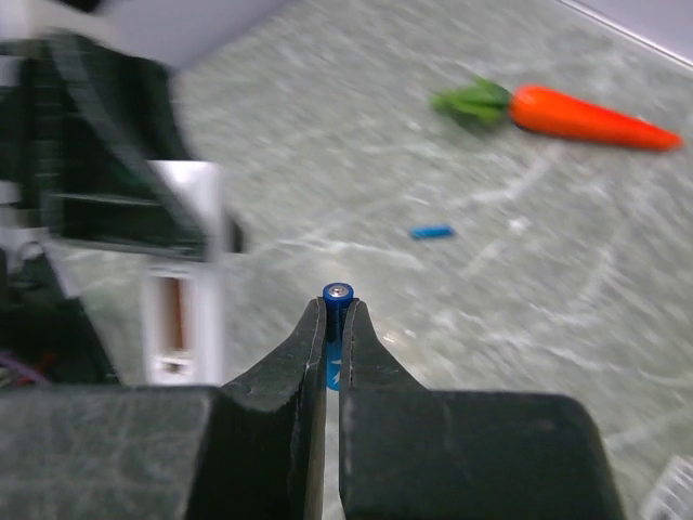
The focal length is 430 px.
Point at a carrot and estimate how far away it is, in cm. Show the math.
Position in the image: (539, 108)
Edges: (434, 94), (657, 127)
Apparent size = √((657 − 434)² + (127 − 94)²) = 225 px
Physical size ≈ 23.9 cm
Distance = focal length × physical size ÷ apparent size = 430 × 23.9 ÷ 225 = 45.7 cm
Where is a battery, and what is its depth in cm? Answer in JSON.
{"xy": [338, 295], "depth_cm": 14.0}
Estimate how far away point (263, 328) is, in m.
0.436
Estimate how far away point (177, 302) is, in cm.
22.7
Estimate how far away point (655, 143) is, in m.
0.445
